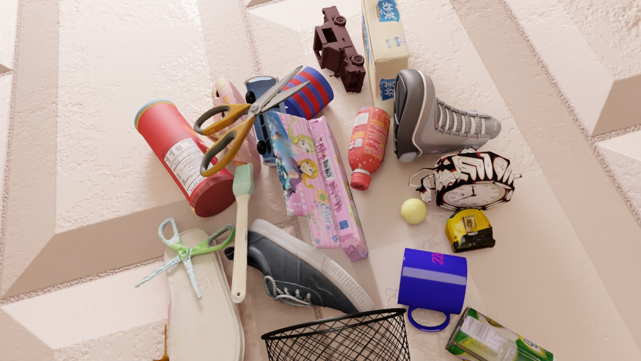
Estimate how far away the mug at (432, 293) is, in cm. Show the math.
Edges: (431, 251), (431, 332)
Real size parallel to the image plane: about 11.3 cm
Size in the image = 332 - 251 = 81 px
Focal length: about 460 px
Depth = focal length * real size / size in the image = 460 * 11.3 / 81 = 64.2 cm
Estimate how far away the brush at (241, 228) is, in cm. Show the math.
Edges: (243, 164), (242, 301)
Real size parallel to the image plane: about 20.2 cm
Size in the image = sqrt((243 - 242)^2 + (301 - 164)^2) = 137 px
Depth = focal length * real size / size in the image = 460 * 20.2 / 137 = 67.8 cm
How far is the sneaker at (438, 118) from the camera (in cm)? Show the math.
Edges: (393, 124), (500, 124)
Real size parallel to the image plane: about 15.3 cm
Size in the image = 500 - 393 = 107 px
Depth = focal length * real size / size in the image = 460 * 15.3 / 107 = 65.8 cm
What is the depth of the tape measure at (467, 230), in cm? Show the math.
Edges: (445, 230), (492, 230)
Real size parallel to the image plane: about 7.1 cm
Size in the image = 492 - 445 = 47 px
Depth = focal length * real size / size in the image = 460 * 7.1 / 47 = 69.5 cm
